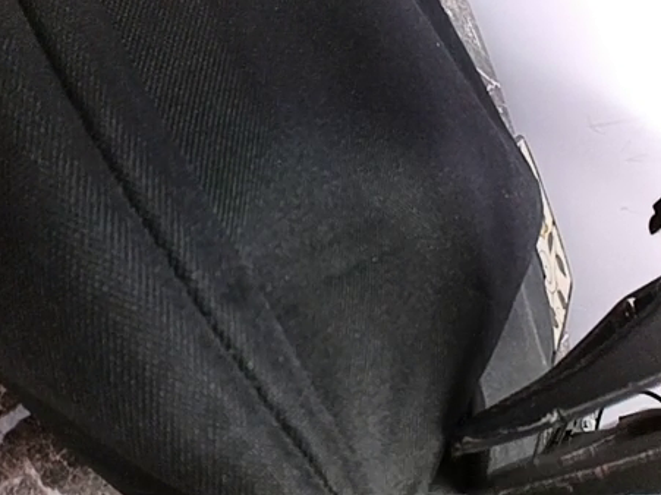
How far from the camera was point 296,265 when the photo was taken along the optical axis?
90mm

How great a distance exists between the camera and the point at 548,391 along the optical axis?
10.4 cm

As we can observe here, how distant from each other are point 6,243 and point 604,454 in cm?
11.9

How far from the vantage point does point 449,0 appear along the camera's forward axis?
54.7 cm

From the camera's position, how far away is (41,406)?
0.06 metres

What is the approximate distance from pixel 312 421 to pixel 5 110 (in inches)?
2.26

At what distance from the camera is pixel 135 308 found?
55 millimetres

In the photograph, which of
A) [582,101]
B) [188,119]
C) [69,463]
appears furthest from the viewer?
[582,101]

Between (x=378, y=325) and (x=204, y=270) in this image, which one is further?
(x=378, y=325)

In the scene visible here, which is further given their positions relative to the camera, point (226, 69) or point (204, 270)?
point (226, 69)

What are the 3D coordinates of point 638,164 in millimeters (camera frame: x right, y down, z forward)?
(416, -118, 590)

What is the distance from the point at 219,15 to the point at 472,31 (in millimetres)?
607

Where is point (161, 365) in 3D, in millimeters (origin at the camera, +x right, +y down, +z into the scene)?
(-20, 14, 56)

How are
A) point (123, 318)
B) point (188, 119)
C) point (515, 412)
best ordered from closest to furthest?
point (123, 318) → point (188, 119) → point (515, 412)

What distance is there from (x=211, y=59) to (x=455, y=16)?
550mm

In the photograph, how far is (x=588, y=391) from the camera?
10.0 centimetres

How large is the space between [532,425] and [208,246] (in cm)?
8.1

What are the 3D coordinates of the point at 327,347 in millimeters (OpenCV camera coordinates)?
(-1, 18, 91)

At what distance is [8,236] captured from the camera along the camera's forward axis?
52mm

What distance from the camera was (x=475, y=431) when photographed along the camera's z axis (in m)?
0.10

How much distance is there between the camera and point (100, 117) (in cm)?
5.6

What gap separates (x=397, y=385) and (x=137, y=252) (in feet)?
0.22
